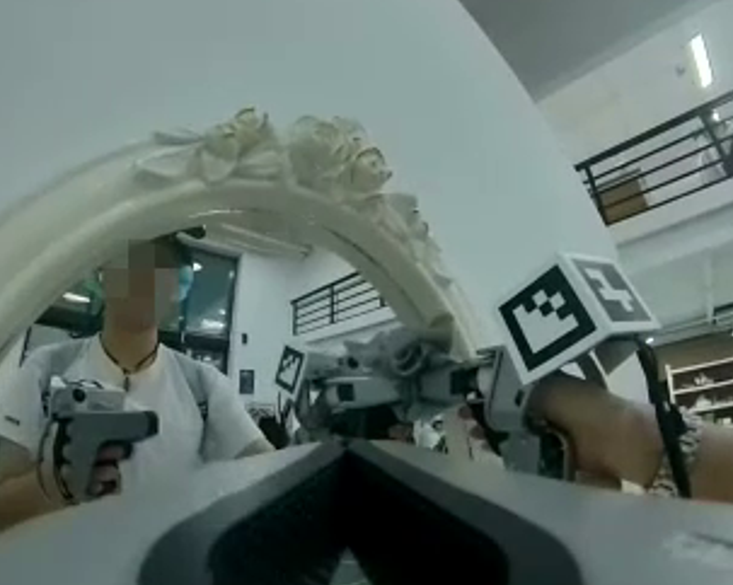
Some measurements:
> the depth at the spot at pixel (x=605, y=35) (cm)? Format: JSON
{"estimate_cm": 301.0}
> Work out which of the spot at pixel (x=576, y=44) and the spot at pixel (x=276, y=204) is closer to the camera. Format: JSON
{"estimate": "spot at pixel (x=276, y=204)"}
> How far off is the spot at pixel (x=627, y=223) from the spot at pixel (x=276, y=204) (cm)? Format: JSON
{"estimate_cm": 384.4}
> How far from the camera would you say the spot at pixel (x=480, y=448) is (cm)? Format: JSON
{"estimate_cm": 37.2}
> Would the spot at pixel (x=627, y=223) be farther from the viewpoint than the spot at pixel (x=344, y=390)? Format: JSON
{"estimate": true}
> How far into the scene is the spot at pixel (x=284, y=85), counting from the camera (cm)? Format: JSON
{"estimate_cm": 29.8}
